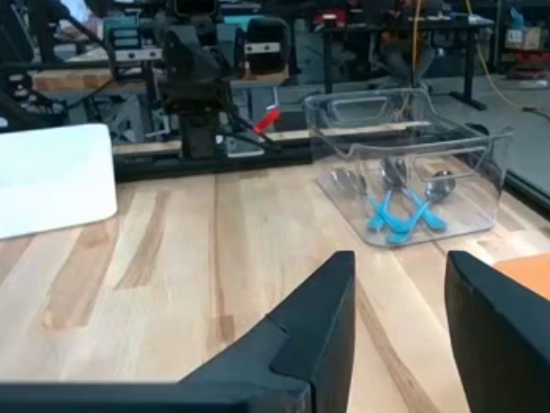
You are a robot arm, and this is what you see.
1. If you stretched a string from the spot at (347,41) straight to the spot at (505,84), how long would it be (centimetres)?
~195.8 centimetres
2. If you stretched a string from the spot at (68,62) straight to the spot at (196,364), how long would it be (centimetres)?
~180.0 centimetres
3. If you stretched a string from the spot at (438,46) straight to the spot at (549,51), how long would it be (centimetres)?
~156.0 centimetres
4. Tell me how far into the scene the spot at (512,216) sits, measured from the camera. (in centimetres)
It's 53.5 centimetres away.
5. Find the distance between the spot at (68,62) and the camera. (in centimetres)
It's about 192.5 centimetres away.
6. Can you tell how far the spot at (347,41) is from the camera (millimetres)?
4452 millimetres, roughly.
